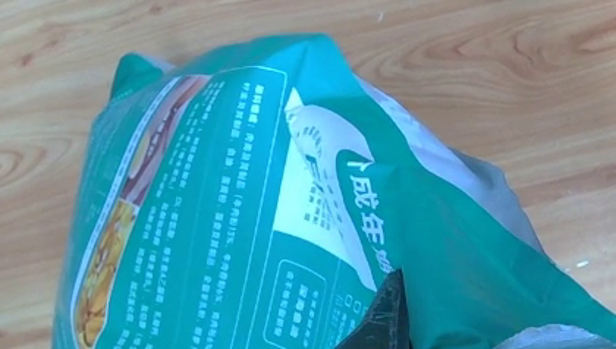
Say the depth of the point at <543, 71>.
It's 421 mm away.

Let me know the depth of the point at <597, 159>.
Close to 410 mm.

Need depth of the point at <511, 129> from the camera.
Approximately 422 mm.

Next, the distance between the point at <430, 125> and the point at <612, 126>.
125 mm or so.

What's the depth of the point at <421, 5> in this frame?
Around 439 mm.

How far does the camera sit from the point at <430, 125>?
431 mm.

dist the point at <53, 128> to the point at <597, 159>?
Around 377 mm.

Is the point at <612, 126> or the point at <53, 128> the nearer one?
The nearer one is the point at <612, 126>.

